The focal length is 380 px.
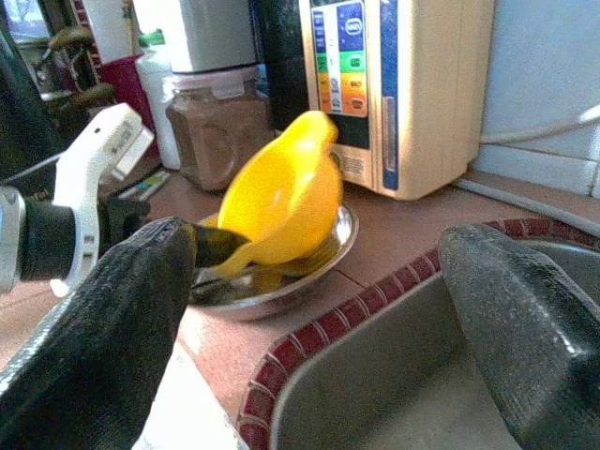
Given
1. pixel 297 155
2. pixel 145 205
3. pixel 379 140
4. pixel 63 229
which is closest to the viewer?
pixel 63 229

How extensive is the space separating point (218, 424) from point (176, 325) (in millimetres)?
103

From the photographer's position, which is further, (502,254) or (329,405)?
(329,405)

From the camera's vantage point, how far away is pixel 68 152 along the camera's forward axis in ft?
0.771

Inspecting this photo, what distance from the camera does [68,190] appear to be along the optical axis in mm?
224

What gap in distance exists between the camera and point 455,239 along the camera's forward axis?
90 mm

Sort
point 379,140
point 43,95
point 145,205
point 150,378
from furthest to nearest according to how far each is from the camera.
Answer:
point 43,95 > point 379,140 > point 145,205 > point 150,378

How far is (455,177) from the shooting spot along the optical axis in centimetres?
39.9

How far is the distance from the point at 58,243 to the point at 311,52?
29.9 centimetres

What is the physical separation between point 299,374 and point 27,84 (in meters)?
0.408

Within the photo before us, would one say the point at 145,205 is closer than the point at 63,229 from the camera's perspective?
No

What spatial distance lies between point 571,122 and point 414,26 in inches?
7.81

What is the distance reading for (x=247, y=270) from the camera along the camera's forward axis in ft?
0.904

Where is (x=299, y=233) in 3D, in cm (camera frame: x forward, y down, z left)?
(25.7, 1.0, -0.1)

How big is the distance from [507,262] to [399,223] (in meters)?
0.300

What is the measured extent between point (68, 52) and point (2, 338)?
0.488 metres

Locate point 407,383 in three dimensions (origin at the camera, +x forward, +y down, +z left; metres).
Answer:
(0.334, 0.147, -0.099)

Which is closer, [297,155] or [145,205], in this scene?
[145,205]

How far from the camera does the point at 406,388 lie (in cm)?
33.5

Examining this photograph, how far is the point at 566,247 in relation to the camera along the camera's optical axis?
0.328 meters

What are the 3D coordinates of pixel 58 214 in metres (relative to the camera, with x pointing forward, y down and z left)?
(0.212, -0.003, 0.135)

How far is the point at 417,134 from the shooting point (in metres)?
0.339

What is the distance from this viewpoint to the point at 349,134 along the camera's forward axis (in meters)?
0.388
